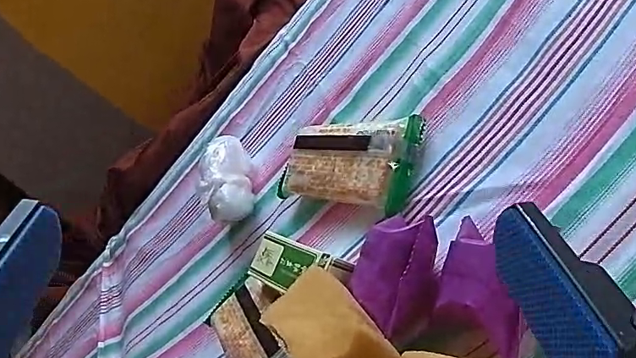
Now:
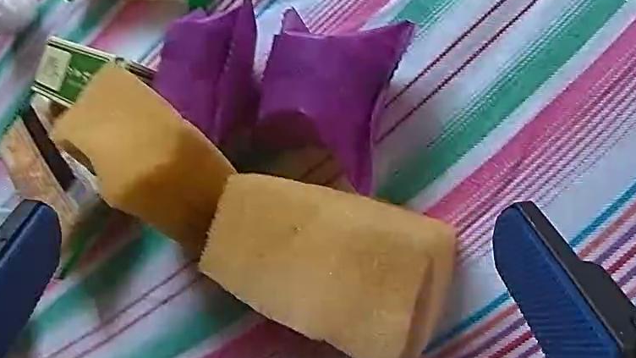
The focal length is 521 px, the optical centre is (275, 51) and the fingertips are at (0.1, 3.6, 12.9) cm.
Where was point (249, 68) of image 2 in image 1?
[429, 268]
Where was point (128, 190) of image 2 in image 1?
out of view
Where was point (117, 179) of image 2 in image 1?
out of view
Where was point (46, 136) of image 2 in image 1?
[258, 313]
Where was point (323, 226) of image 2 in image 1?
out of view
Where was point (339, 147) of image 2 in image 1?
[494, 332]
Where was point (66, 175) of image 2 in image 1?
[271, 344]
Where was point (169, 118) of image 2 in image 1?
[352, 319]
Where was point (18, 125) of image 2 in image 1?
[231, 301]
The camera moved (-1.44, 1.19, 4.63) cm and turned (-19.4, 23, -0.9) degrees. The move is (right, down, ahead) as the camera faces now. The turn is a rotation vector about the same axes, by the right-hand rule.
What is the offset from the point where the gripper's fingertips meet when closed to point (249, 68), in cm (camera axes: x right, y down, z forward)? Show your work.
Same point in image 1: (429, 268)
Lens distortion: too large to triangulate
Depth: about 19.6 cm
Right of the camera = (x - centre x) * depth / focal length = (249 - 275) * 19.6 / 521 = -1.0 cm
Down from the camera = (y - centre y) * depth / focal length = (68 - 51) * 19.6 / 521 = 0.6 cm
Offset = (right, down, depth) - fingertips = (-1.0, 0.6, 19.6) - (0.1, 3.6, 12.9) = (-1.1, -3.0, 6.7) cm
Between the fingers? no
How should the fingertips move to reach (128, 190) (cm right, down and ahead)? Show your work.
Same point in image 1: out of view, so can't triangulate
Depth: about 13.9 cm
Right of the camera: about -4.1 cm
Down from the camera: about 3.9 cm
Offset = (right, down, depth) - fingertips = (-4.1, 3.9, 13.9) - (0.1, 3.6, 12.9) = (-4.2, 0.3, 1.0) cm
Between the fingers? maybe
